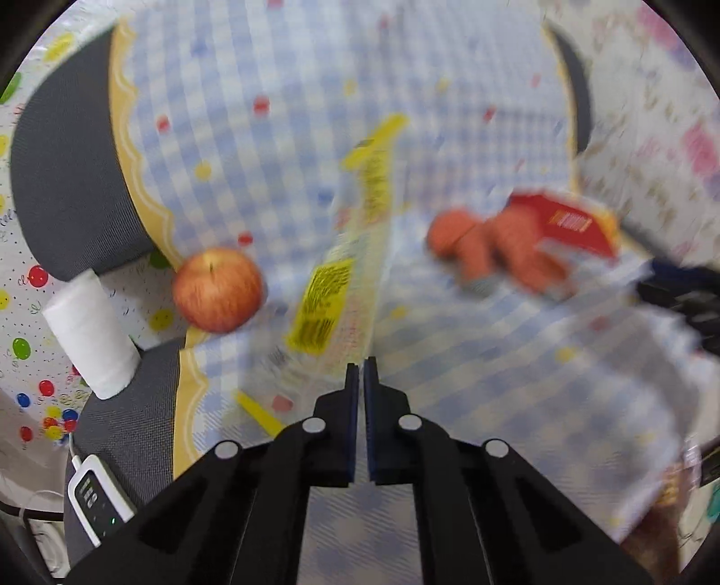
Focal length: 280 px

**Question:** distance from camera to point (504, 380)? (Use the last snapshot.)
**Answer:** 15.0 cm.

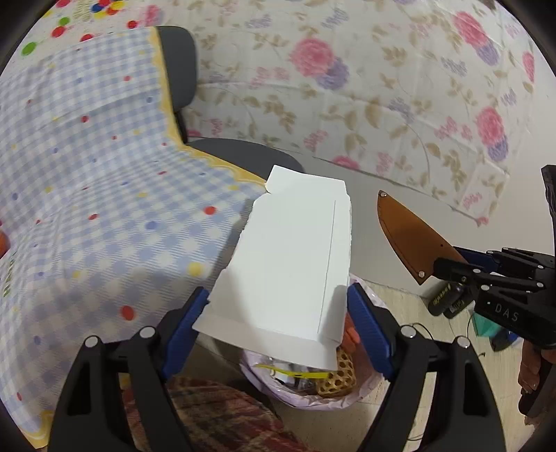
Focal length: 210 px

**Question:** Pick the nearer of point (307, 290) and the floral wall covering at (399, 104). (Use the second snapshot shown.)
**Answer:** Point (307, 290).

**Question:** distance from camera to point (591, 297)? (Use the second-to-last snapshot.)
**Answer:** 19.5 cm.

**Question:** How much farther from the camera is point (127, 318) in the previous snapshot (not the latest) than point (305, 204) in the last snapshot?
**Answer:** 16.3 cm.

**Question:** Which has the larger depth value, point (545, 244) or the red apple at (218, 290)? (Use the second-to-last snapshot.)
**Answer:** Point (545, 244).

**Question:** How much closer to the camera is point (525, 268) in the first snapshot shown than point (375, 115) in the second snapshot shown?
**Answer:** 21.3 cm.

